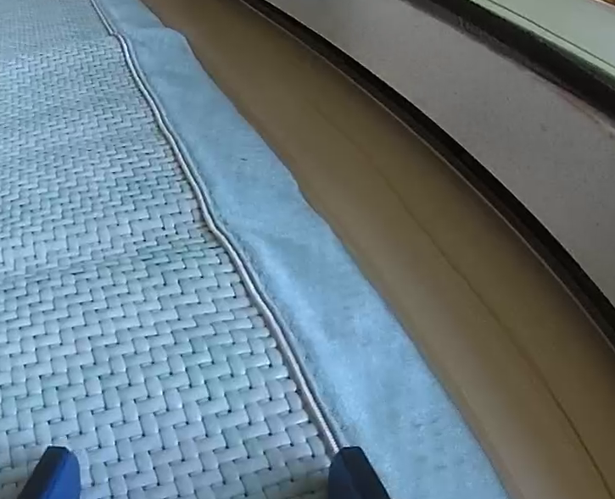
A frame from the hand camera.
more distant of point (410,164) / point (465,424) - Point (410,164)
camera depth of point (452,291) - 18.2 cm
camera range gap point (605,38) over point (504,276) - 2.9 cm
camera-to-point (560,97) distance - 16.3 cm
